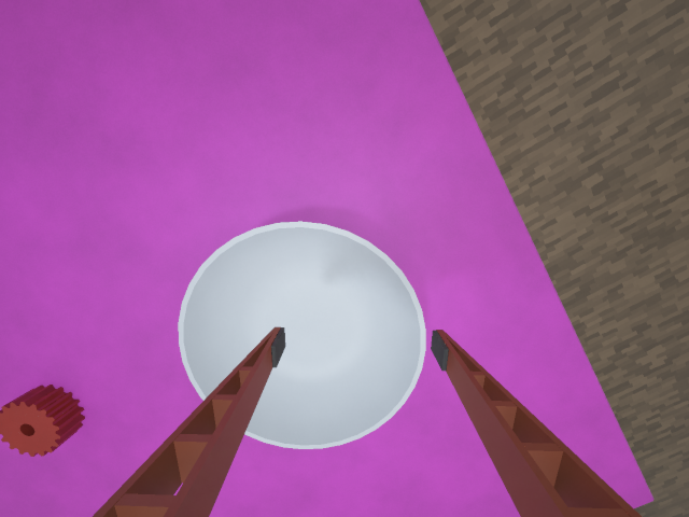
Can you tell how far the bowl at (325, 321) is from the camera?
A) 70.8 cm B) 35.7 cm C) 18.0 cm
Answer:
C
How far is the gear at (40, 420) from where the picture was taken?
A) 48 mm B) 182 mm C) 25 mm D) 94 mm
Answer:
B
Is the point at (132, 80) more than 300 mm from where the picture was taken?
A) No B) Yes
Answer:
A
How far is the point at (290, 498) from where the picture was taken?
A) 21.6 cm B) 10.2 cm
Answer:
A
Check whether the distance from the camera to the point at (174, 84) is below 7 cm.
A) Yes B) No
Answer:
B
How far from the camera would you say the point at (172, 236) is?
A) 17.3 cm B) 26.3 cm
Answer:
A
